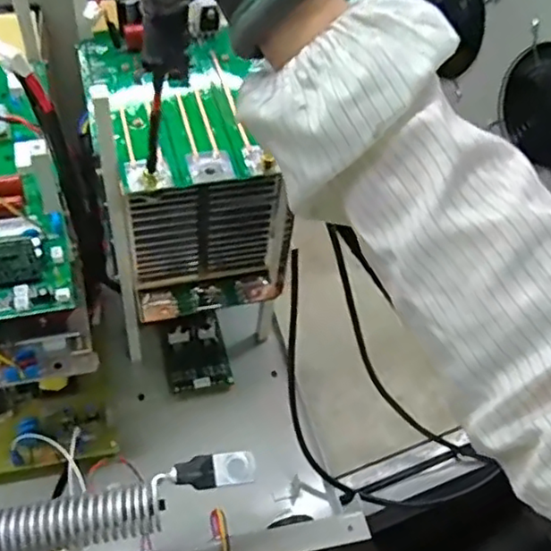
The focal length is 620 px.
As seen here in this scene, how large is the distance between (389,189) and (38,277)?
0.219 m

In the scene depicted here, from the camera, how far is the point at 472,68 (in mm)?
696

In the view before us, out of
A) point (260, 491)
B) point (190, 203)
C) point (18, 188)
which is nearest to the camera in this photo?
point (18, 188)

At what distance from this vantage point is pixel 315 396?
0.592 m

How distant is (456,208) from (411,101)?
0.048m

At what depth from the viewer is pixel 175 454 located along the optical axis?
0.542m

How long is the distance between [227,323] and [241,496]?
17.1 cm

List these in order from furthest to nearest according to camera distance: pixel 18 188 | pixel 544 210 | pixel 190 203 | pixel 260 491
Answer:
pixel 260 491 → pixel 190 203 → pixel 18 188 → pixel 544 210

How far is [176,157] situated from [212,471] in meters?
0.207

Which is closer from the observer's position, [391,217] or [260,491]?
[391,217]

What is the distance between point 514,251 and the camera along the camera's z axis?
0.265 metres

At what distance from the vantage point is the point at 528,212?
0.267 metres

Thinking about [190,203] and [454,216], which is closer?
[454,216]

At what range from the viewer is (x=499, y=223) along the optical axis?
266 millimetres

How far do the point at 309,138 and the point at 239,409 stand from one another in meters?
0.352

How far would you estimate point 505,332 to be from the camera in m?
0.269

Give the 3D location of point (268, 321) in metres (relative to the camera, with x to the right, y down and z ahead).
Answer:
(-0.008, 0.049, 0.635)

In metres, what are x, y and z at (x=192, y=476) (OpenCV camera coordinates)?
(-0.050, 0.121, 0.362)

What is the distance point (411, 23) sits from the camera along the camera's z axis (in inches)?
10.96

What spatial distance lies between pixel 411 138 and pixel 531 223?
0.060m

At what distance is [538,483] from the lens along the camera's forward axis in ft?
0.871

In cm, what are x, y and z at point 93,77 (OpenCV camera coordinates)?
(-14.0, -14.9, 48.4)

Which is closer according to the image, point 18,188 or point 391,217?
point 391,217
